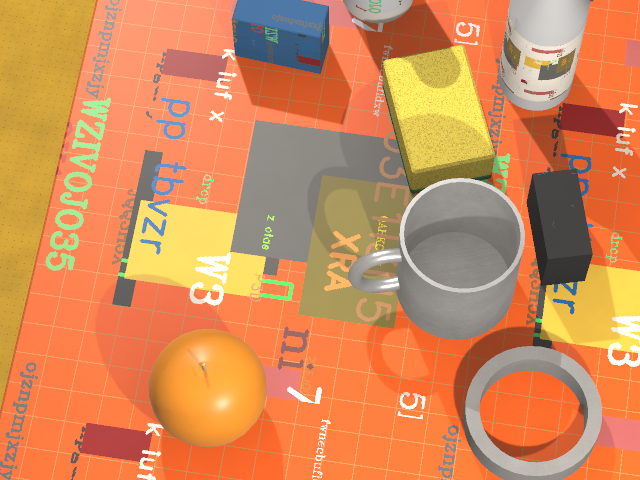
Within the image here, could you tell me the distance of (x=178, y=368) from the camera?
1.380 metres

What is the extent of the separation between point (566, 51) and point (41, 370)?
1.452ft

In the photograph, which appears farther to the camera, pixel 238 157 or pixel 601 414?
pixel 238 157

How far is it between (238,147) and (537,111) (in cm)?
22.9

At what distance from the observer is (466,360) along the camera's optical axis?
57.44 inches

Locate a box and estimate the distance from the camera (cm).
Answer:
[282, 32], 150.6 cm

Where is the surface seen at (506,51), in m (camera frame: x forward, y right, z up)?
(1.494, 0.137, 0.139)

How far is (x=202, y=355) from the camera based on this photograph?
1.382 metres

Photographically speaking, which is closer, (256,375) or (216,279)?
(256,375)

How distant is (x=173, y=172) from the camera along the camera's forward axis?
152.0 cm

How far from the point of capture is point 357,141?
5.018 ft

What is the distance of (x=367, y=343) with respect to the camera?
1.465 metres

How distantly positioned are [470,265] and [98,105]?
0.310 meters

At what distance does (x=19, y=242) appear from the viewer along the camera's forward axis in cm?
238.0

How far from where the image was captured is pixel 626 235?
4.912ft

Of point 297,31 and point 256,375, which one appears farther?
point 297,31

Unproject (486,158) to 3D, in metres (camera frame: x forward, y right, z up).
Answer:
(1.482, 0.122, 0.060)

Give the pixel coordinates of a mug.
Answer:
(455, 254)

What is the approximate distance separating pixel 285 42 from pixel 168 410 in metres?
0.308
